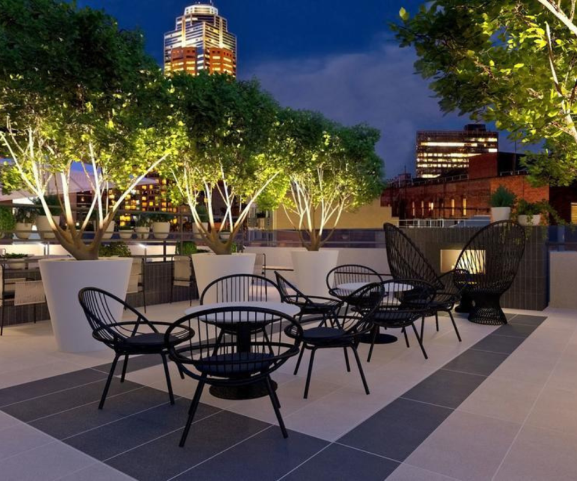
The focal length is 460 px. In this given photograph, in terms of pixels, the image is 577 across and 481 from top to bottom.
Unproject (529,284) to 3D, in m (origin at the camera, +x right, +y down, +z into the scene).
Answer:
(4.07, 0.73, 7.76)

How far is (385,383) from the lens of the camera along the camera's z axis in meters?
3.82

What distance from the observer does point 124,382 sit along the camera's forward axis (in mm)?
3812

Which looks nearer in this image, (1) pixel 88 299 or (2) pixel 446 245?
(1) pixel 88 299

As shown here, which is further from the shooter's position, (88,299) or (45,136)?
(45,136)

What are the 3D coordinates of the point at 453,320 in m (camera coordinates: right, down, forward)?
(1.98, 0.96, 5.53)

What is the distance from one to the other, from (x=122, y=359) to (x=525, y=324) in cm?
527

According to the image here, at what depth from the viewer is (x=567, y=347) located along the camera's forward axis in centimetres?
509

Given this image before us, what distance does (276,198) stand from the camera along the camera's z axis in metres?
10.5

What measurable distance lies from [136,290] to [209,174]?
7.27 feet

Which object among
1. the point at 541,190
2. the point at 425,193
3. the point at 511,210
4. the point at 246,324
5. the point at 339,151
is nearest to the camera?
the point at 246,324

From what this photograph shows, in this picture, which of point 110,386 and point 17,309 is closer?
point 110,386

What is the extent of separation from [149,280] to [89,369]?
4077mm

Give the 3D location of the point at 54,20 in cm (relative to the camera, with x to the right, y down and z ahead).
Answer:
(-227, -214, 447)

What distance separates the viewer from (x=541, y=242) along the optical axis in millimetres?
7664

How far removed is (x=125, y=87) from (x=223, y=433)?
12.3 feet

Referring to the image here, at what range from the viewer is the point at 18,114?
16.1 feet

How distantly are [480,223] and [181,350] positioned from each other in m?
7.39

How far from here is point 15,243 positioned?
848 centimetres

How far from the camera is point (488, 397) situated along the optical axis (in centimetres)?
349

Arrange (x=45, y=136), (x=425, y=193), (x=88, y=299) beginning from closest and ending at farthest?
(x=88, y=299)
(x=45, y=136)
(x=425, y=193)

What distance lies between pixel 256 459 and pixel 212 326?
4.03 metres

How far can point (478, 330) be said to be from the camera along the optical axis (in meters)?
6.02
